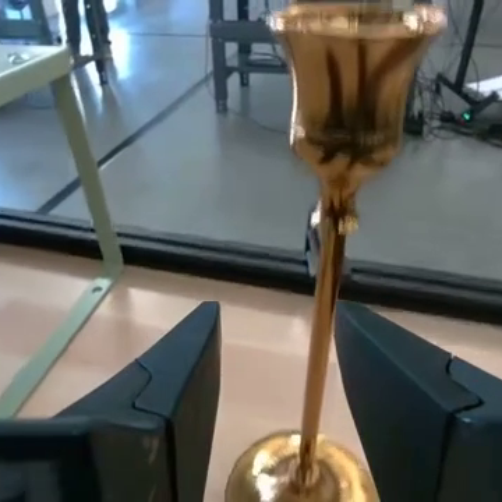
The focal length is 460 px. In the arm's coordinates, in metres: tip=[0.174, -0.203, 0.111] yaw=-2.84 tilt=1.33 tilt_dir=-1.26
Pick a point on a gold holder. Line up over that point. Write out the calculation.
Gold holder: pixel (338, 209)
Spot straight below the gripper: below the picture
Offset right in the picture ≈ 0.012 m
Offset up in the picture ≈ 0.011 m
Picture right, in the arm's axes = (cos(yaw), sin(yaw)) = (cos(-2.84), sin(-2.84)) = (-0.955, -0.297)
Picture up, in the arm's axes = (-sin(yaw), cos(yaw)) = (0.297, -0.955)
Move = offset right × picture right + offset up × picture up = 0.012 × (-0.955, -0.297) + 0.011 × (0.297, -0.955) = (-0.008, -0.014) m
Goal = tip + move = (0.174, -0.203) + (-0.008, -0.014) = (0.166, -0.217) m
Length of the move = √((-0.008)² + (-0.014)²) = 0.016 m
Lined up before the move (within 0.02 m)? 0.016 < 0.02, so yes
